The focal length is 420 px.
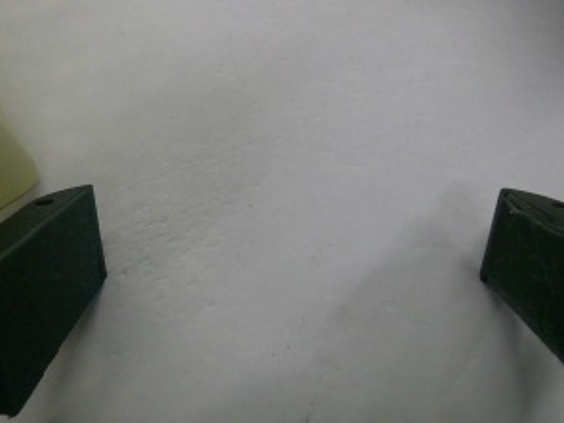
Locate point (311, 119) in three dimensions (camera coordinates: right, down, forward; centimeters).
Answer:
(0.8, -2.6, 11.8)

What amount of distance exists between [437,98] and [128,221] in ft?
0.309

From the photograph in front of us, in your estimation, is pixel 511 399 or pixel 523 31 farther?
pixel 523 31

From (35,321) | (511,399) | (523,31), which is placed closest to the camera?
(35,321)

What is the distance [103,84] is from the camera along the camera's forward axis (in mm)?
119

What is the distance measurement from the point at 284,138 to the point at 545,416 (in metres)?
0.088

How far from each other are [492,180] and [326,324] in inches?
2.39

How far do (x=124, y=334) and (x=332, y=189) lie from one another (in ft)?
0.201

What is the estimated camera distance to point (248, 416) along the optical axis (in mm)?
85

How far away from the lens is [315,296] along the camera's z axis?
9.7 cm

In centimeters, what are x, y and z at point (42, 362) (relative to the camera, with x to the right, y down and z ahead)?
(-4.0, 2.5, 6.7)

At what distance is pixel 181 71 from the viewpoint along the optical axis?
12.3cm

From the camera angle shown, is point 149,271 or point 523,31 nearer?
point 149,271

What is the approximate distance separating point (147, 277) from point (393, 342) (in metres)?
0.058

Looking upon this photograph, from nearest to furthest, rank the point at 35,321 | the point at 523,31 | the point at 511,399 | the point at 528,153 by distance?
the point at 35,321, the point at 511,399, the point at 528,153, the point at 523,31

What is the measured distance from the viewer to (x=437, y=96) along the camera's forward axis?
0.408 ft

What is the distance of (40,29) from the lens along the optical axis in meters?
0.127

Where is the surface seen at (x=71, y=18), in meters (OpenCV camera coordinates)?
(-0.067, -0.062, 0.129)

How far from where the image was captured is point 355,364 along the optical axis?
9.1 centimetres

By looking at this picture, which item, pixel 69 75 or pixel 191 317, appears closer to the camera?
pixel 191 317

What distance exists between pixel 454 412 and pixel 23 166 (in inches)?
4.40

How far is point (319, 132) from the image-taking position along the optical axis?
11.6 centimetres

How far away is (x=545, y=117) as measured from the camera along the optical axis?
0.406ft
